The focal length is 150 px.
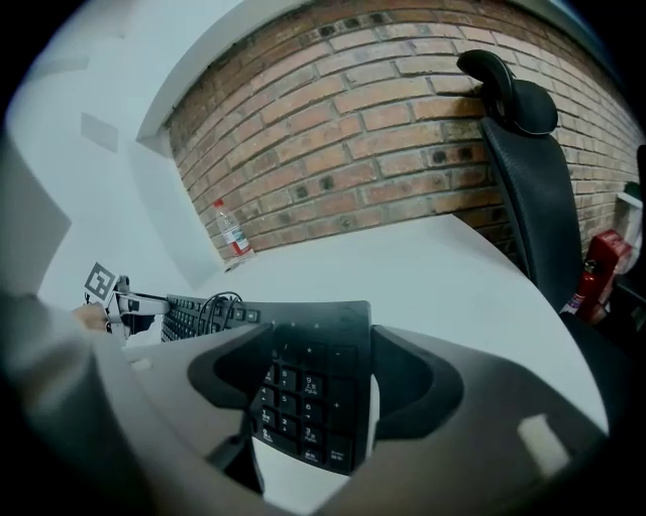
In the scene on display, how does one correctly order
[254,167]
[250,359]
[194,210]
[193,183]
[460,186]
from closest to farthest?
[250,359] < [460,186] < [254,167] < [193,183] < [194,210]

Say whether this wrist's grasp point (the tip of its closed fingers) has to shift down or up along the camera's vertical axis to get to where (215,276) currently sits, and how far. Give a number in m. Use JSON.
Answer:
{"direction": "down", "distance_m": 0.031}

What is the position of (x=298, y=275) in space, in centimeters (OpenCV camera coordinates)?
(-5.3, 4.6, 31.7)

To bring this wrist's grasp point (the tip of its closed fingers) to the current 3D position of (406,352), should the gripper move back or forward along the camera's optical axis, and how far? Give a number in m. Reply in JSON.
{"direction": "back", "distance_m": 0.052}

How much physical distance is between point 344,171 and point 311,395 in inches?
16.00

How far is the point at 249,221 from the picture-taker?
0.495 meters

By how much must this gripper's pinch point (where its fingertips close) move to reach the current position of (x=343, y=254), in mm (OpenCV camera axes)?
(51, -52, 225)

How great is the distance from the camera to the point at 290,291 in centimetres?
27.6

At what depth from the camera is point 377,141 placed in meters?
0.298

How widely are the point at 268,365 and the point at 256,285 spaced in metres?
0.282

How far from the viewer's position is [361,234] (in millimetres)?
390

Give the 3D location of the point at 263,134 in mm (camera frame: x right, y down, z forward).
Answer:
(-163, -329, 342)

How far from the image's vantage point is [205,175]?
446 mm

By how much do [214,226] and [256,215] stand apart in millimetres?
244

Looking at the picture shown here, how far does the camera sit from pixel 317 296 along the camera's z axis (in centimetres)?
24.0

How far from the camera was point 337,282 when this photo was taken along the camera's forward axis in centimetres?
25.5

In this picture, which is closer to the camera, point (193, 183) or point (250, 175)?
point (250, 175)

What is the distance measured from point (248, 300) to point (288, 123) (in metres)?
0.437

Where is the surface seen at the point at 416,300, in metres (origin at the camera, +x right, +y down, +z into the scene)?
(0.115, 0.058, 0.168)

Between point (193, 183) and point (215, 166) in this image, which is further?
point (193, 183)

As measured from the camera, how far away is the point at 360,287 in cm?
22.5

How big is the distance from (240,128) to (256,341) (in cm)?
53.7

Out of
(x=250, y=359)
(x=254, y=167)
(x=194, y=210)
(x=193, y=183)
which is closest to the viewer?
(x=250, y=359)

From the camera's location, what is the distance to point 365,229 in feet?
1.349

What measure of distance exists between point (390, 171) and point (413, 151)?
0.074m

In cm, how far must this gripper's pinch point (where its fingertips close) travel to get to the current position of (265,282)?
25.9
